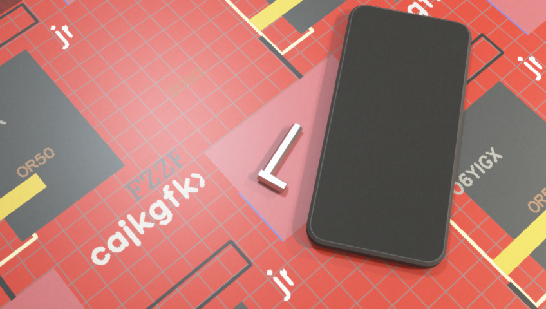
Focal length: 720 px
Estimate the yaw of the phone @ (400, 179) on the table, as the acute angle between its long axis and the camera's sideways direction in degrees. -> 78
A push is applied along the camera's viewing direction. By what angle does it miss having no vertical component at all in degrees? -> 66
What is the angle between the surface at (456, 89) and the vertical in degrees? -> 90
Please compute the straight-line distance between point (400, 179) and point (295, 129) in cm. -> 6
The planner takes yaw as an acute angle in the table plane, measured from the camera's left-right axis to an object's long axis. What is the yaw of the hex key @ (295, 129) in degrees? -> 59
